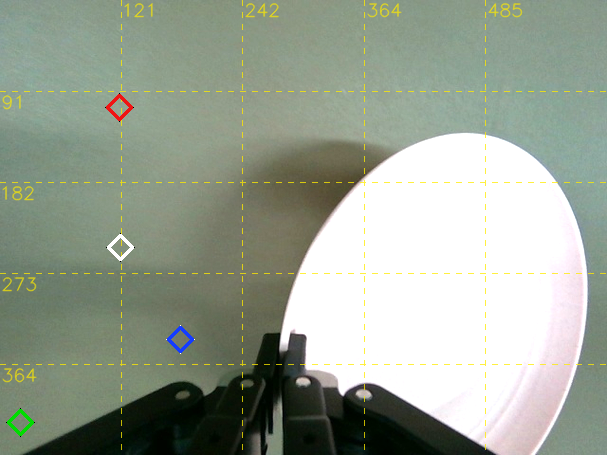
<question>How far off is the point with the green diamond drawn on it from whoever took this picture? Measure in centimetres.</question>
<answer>around 24.8 cm</answer>
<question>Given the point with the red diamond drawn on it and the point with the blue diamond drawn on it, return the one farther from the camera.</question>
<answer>the point with the blue diamond drawn on it</answer>
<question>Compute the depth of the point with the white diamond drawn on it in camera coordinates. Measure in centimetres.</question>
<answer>around 23.2 cm</answer>
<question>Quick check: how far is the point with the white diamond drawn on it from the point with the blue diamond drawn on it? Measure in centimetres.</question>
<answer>around 7.5 cm</answer>
